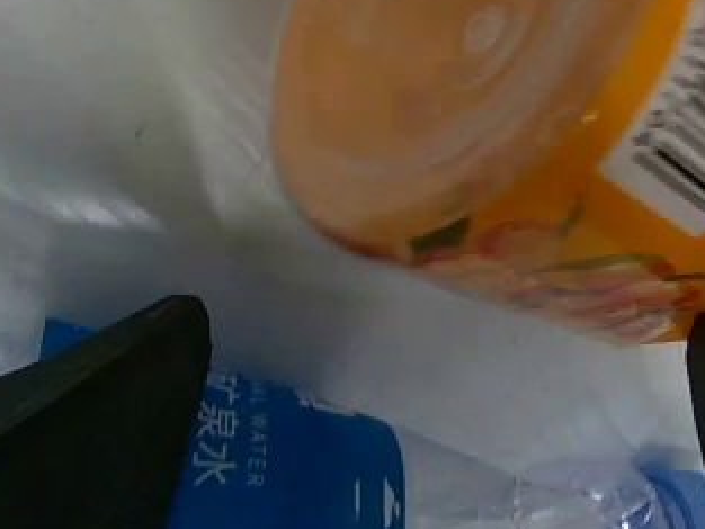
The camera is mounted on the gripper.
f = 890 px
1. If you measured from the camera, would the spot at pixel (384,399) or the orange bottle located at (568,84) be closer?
It's the orange bottle located at (568,84).
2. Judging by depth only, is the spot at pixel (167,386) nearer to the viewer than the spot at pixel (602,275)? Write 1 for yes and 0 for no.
0
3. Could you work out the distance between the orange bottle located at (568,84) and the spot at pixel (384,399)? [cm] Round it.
About 13 cm apart.
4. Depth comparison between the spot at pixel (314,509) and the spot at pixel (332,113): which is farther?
That would be the spot at pixel (314,509).
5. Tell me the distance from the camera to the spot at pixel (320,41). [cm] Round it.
12 cm from the camera.
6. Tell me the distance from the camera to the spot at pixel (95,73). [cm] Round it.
The camera is 14 cm from the spot at pixel (95,73).
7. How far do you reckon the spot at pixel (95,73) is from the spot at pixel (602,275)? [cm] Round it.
Looks like 9 cm.
